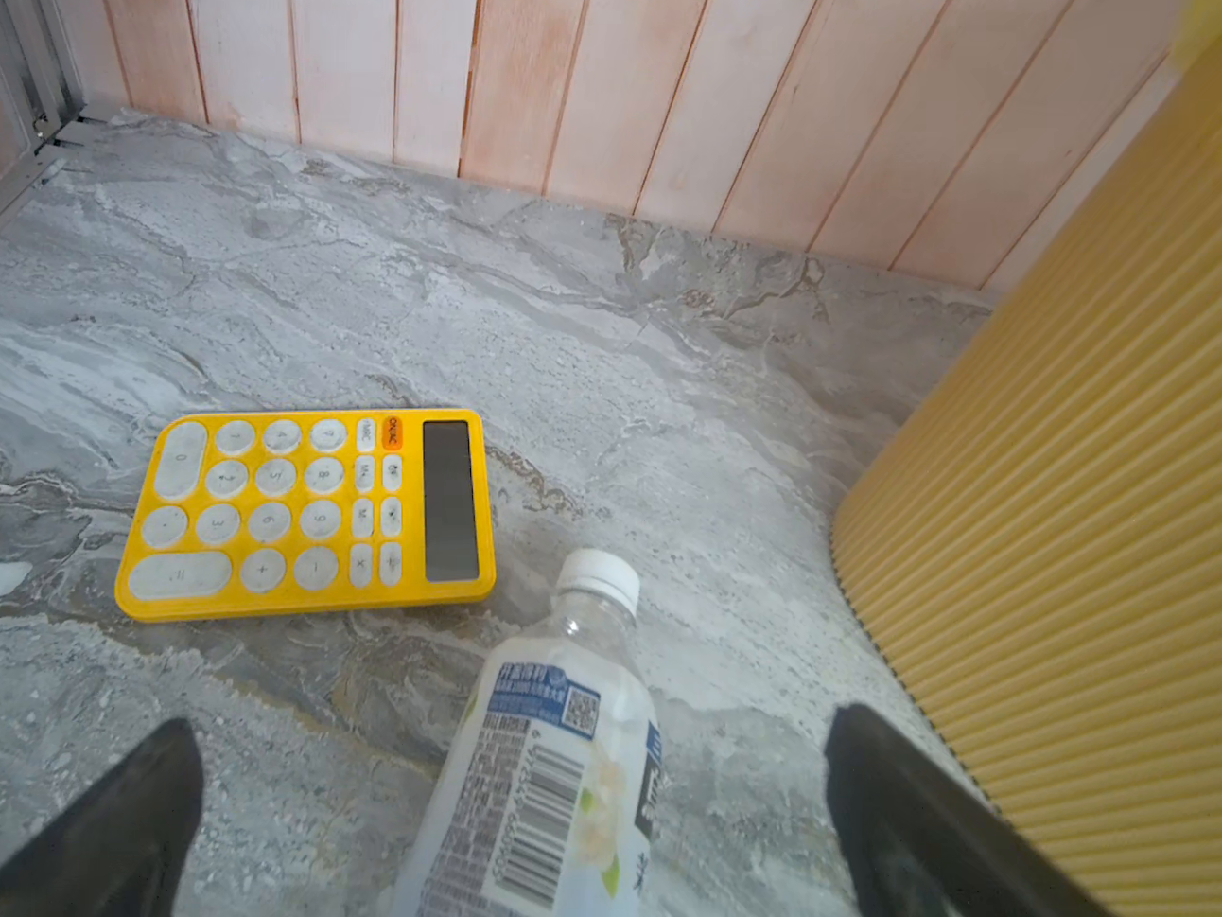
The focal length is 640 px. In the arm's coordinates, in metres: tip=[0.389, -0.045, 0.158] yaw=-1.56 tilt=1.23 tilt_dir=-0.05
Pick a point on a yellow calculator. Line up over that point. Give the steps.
Yellow calculator: at (302, 516)
Going straight down, the gripper lands at: (457, 853)
Error right in the picture ≈ -0.064 m
Error up in the picture ≈ 0.108 m
Picture right, in the arm's axes = (cos(yaw), sin(yaw)) = (cos(-1.56), sin(-1.56)) = (0.011, -1.000)
Picture up, in the arm's axes = (-sin(yaw), cos(yaw)) = (1.000, 0.011)
Move = error right × picture right + error up × picture up = -0.064 × (0.011, -1.000) + 0.108 × (1.000, 0.011) = (0.107, 0.065) m
New position = tip + move = (0.389, -0.045) + (0.107, 0.065) = (0.496, 0.020) m
Distance to move = √(0.107² + 0.065²) = 0.125 m
Already lined up (within 0.02 m)? 0.125 ≥ 0.02, so no
